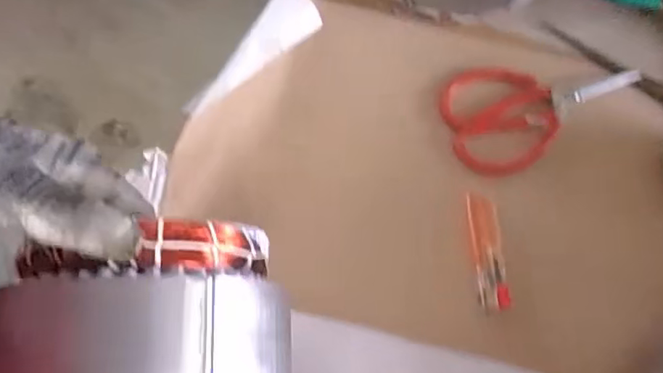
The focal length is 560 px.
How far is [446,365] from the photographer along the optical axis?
0.385m

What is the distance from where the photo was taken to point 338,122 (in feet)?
1.420

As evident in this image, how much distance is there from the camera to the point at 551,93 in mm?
449

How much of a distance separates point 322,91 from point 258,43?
6.1 cm

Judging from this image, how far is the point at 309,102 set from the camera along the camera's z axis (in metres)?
0.430

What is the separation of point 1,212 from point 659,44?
485mm

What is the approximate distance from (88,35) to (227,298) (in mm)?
1287

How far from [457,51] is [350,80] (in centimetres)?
9.3

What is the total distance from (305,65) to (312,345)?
210mm

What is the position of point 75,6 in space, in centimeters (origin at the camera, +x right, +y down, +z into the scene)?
(-61.6, -43.1, 133.9)

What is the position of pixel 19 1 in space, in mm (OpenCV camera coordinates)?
(-743, -441, 1326)

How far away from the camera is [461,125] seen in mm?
440

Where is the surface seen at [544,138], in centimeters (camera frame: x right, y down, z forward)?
(16.7, -3.7, 43.7)

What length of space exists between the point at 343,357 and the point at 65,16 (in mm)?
1268

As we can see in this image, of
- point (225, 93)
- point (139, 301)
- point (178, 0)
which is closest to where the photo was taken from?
point (139, 301)

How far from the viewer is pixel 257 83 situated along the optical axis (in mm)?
410

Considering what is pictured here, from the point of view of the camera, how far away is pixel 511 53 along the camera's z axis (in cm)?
46.1

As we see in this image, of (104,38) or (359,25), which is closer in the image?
(359,25)

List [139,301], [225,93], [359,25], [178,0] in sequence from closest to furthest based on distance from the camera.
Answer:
[139,301], [225,93], [359,25], [178,0]

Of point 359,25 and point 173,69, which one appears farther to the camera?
point 173,69

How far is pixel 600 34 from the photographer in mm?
464

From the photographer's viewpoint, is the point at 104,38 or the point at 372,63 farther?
the point at 104,38

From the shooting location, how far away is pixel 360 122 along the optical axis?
1.429ft
